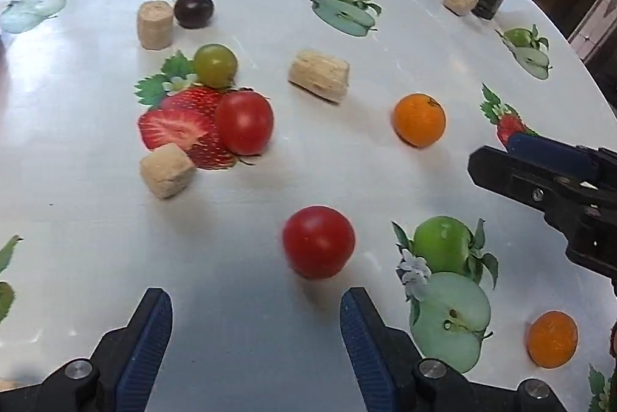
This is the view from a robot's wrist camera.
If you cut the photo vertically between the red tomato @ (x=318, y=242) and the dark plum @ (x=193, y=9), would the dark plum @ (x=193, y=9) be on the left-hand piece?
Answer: yes
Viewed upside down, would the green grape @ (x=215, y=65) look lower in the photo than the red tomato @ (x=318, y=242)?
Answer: yes
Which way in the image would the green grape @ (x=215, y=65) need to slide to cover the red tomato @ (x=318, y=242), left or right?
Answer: right
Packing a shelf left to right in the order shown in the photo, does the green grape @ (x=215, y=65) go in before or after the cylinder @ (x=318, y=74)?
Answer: before
